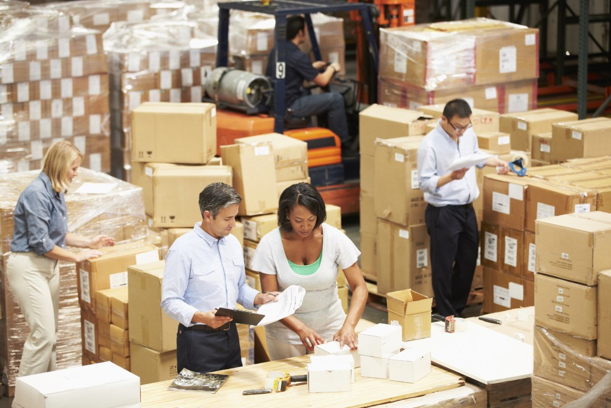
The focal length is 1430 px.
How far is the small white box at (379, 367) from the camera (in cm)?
699.2
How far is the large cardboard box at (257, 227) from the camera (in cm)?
1100.2
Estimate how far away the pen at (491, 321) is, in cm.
860.4
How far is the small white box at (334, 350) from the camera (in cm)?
718.3
